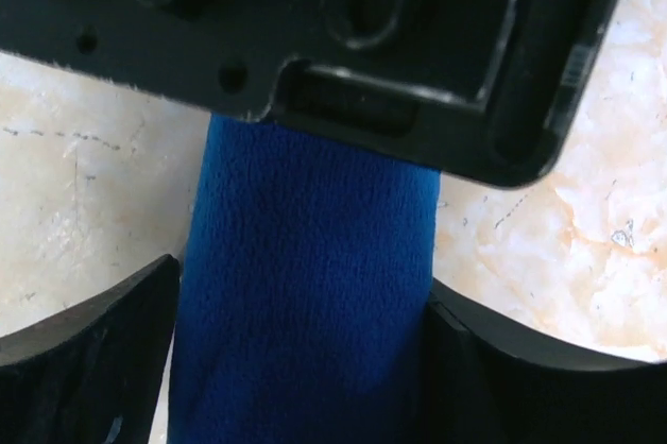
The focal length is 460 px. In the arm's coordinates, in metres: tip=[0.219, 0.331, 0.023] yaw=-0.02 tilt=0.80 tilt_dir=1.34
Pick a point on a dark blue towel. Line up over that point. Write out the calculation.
Dark blue towel: pixel (308, 277)
Where the gripper would land: (282, 259)
Offset right in the image ~ -0.006 m, after correcting for the viewing angle (in raw pixels, the point is right of the landing spot)
Offset up in the image ~ 0.010 m, after correcting for the viewing angle (in raw pixels, the point is below the landing spot)
Image right, in the arm's axes = (cos(yaw), sin(yaw)) = (cos(-0.02), sin(-0.02)) = (1.000, -0.020)
Image up, in the arm's axes = (-sin(yaw), cos(yaw)) = (0.020, 1.000)
Move = offset right * image right + offset up * image up = -0.006 * (1.000, -0.020) + 0.010 * (0.020, 1.000) = (-0.006, 0.010) m
New position = tip + move = (0.219, 0.331) + (-0.006, 0.010) = (0.213, 0.341) m
Distance to move = sqrt((-0.006)**2 + 0.010**2) = 0.012 m
Already lined up (within 0.02 m)? 0.012 < 0.02, so yes
